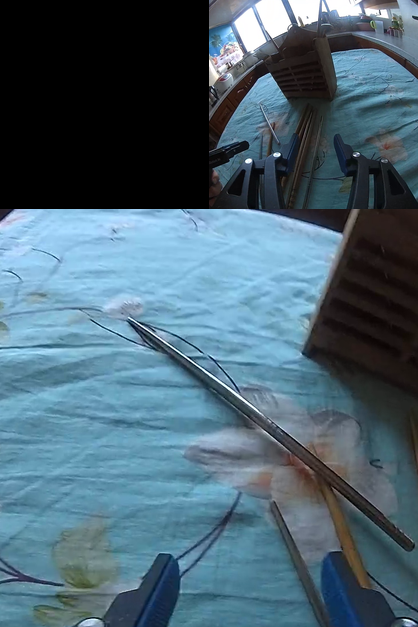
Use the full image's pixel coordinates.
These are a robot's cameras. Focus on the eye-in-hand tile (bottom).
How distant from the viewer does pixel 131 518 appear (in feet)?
0.474

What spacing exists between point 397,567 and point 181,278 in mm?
265

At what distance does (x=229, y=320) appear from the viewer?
0.828ft

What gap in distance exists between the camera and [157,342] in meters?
0.222

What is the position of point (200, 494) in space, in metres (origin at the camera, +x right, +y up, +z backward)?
(-0.004, -0.034, -0.157)

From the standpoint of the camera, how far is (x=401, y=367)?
0.223 meters

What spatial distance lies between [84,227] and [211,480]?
34.4cm

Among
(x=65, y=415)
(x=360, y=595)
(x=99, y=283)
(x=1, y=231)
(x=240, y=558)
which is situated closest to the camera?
(x=360, y=595)

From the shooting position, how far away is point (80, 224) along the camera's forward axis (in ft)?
1.161

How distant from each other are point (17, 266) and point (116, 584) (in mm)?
297

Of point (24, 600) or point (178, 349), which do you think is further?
point (178, 349)

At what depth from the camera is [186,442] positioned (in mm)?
175

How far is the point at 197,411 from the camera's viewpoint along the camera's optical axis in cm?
19.0

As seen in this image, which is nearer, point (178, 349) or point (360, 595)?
point (360, 595)

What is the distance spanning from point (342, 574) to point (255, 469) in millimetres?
83

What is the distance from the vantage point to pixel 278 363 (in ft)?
0.752

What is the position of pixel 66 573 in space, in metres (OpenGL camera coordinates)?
(-0.059, -0.059, -0.124)
